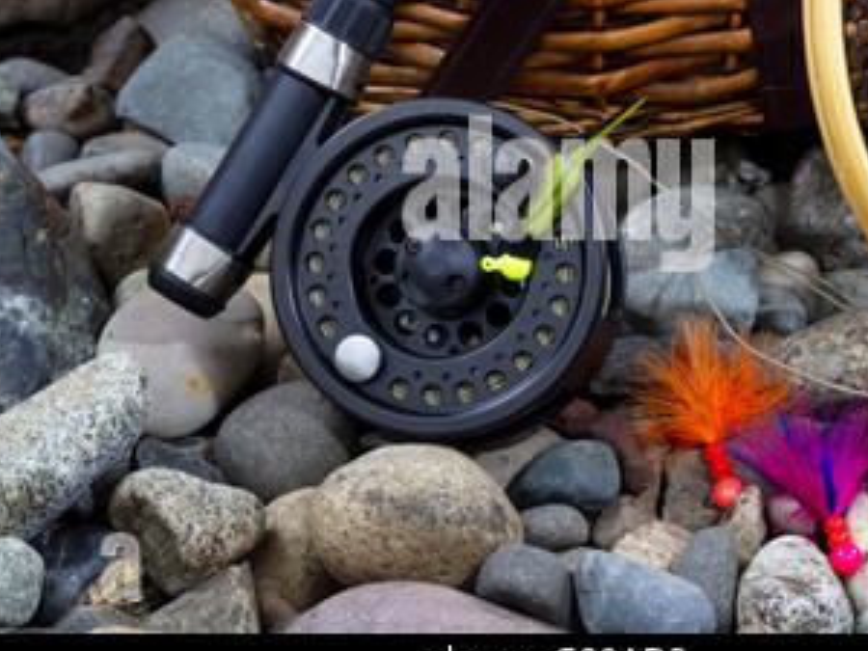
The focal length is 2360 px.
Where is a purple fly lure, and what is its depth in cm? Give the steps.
Location: (817, 467)
Endpoints: (785, 412), (863, 562)
Size in the image = sqrt((863 - 785)^2 + (562 - 412)^2) = 169 px
Physical size ≈ 4.3 cm
Distance from the camera = focal length * physical size / size in the image = 2360 * 4.3 / 169 = 60.0 cm
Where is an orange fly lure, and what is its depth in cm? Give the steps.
Location: (704, 397)
Endpoints: (687, 319), (727, 507)
Size in the image = sqrt((727 - 687)^2 + (507 - 319)^2) = 192 px
Physical size ≈ 5.0 cm
Distance from the camera = focal length * physical size / size in the image = 2360 * 5.0 / 192 = 61.5 cm
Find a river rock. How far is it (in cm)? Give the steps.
Location: (412, 611)
Endpoints: (302, 614), (556, 629)
Size in the image = sqrt((556 - 302)^2 + (629 - 614)^2) = 254 px
Physical size ≈ 5.9 cm
Distance from the camera = focal length * physical size / size in the image = 2360 * 5.9 / 254 = 54.8 cm
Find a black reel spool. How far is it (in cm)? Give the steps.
Location: (432, 284)
Endpoints: (299, 175), (568, 392)
Size in the image = sqrt((568 - 299)^2 + (392 - 175)^2) = 346 px
Physical size ≈ 8.9 cm
Distance from the camera = focal length * physical size / size in the image = 2360 * 8.9 / 346 = 60.7 cm
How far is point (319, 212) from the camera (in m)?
0.611
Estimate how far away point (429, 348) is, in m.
0.610
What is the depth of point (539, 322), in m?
0.600
